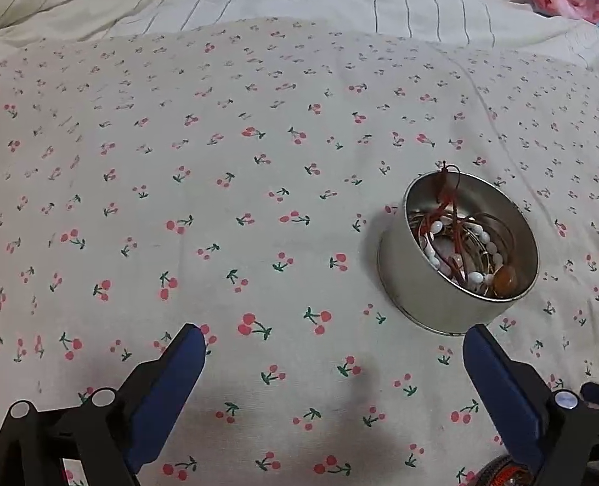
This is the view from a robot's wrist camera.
Point to the brownish oval stone.
Answer:
column 506, row 282
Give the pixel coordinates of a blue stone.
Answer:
No blue stone in view
how far the cherry-print bedsheet at column 170, row 207 from the spot at column 334, row 9
Use centimeters. Digits only.
Answer:
40.7
Which is farther from the spot the photo was taken from, the spot at column 455, row 46 or the spot at column 289, row 216?
Answer:
spot at column 455, row 46
